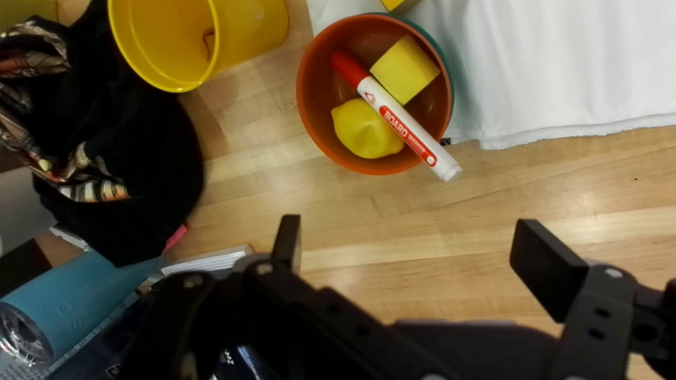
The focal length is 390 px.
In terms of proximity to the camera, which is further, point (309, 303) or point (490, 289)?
point (490, 289)

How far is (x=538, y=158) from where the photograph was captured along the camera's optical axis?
32.5 cm

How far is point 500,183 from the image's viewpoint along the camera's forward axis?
0.34 m

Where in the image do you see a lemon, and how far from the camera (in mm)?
[365, 130], 298 mm

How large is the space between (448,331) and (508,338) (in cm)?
1.4

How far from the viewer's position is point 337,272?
0.45 m

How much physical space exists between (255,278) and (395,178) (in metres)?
0.28

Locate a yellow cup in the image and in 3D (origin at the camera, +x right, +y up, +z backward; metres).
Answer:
(248,31), at (-0.065, 0.115, -0.280)

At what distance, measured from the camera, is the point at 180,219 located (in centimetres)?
47.8

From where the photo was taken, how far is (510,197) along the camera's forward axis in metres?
0.35

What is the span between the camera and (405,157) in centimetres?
29.9

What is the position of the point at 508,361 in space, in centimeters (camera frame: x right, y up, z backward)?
(3.7, -3.7, -8.3)

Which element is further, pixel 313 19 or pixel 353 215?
pixel 353 215

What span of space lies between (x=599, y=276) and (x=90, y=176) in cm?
41.3

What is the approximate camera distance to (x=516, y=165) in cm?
33.3

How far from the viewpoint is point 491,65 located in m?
0.29

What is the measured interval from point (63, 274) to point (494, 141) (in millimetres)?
477

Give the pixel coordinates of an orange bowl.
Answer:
(316, 100)

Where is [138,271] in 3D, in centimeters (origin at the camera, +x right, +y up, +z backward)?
(-26.2, -10.7, -50.9)

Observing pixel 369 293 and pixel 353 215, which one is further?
pixel 369 293
